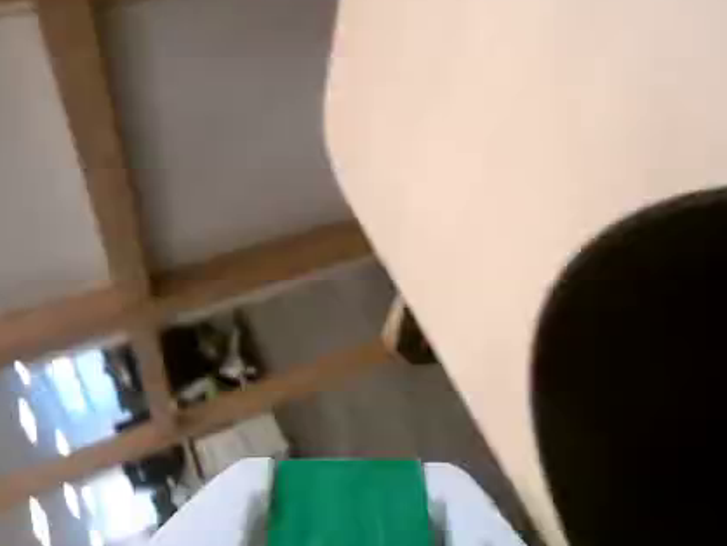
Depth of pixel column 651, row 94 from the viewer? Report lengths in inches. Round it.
~9 inches

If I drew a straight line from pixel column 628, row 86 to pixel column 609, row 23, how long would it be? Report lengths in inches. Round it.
~1 inch

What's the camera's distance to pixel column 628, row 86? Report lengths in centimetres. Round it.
~23 centimetres

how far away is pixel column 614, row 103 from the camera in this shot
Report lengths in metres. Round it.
~0.24 metres

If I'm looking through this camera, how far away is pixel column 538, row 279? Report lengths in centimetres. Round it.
~29 centimetres

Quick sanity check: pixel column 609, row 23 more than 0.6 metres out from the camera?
No

